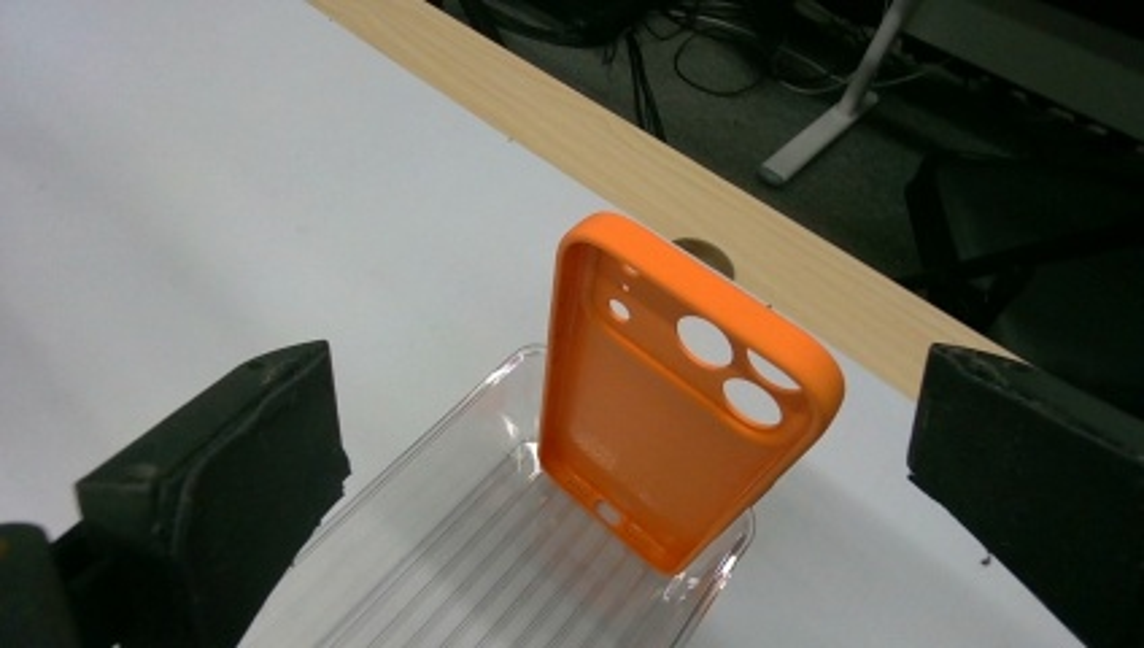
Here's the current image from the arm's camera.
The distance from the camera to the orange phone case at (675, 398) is 0.171 m.
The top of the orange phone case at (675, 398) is 0.157 m above the work surface.
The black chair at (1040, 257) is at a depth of 0.541 m.
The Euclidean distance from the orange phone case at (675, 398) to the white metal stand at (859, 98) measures 1.597 m.
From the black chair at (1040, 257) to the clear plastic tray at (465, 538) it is 0.586 m.
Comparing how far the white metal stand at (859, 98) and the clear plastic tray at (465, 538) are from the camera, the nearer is the clear plastic tray.
